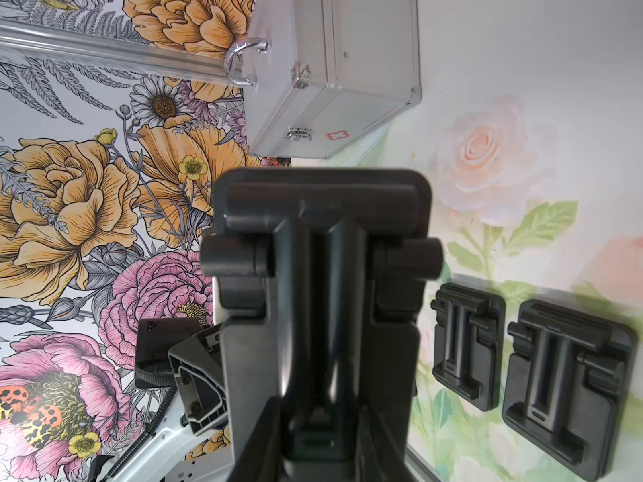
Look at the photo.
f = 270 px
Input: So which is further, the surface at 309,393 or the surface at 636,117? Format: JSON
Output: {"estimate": "surface at 636,117"}
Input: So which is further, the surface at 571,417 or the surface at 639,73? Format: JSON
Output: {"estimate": "surface at 571,417"}
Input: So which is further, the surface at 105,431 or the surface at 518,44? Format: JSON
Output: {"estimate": "surface at 105,431"}
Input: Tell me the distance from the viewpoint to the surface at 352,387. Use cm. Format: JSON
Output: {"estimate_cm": 8.3}
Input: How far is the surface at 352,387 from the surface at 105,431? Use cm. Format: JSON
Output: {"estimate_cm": 89.7}
